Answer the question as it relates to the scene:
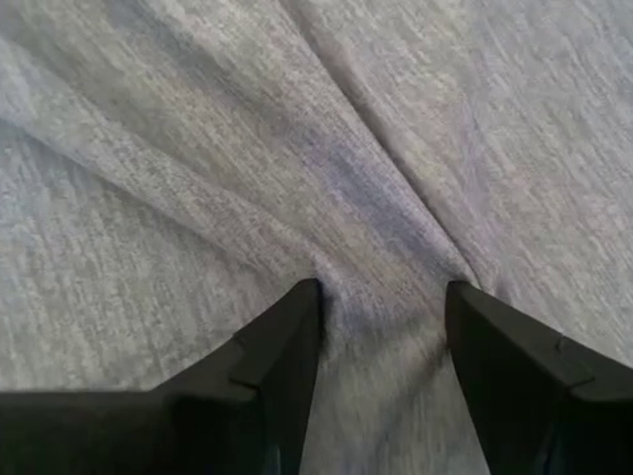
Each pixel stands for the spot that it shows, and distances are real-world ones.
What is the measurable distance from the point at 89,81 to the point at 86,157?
19 millimetres

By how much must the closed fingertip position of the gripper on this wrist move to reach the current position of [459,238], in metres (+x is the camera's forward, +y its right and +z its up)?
(0.000, 0.020, 0.019)

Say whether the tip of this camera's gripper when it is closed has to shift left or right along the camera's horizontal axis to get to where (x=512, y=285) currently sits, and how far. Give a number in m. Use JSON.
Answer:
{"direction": "right", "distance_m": 0.034}

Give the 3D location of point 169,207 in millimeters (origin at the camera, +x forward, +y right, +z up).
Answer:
(103, -34, 7)

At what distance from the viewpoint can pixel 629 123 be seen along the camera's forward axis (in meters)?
0.12

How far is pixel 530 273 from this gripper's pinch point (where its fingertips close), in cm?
4.1

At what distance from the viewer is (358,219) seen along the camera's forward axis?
10.8 cm

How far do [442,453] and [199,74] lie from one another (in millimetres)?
110

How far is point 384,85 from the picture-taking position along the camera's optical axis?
0.11 m

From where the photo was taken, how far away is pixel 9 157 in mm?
103

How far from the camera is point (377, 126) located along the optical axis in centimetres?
11.1

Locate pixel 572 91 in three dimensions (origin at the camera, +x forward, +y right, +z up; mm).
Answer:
(119, 74, 42)

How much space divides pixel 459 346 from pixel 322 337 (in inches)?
1.27

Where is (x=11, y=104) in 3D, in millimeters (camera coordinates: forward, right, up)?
(102, -70, 30)

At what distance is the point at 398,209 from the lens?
0.351ft

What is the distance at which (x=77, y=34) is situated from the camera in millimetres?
106

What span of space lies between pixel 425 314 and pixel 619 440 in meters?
0.06

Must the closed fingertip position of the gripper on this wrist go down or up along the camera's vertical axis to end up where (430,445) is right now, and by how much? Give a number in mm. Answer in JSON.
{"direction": "down", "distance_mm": 31}

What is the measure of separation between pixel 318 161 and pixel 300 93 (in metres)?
0.02

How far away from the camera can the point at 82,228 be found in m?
0.10

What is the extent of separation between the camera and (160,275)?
104mm

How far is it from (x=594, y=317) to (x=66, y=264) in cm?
13.3
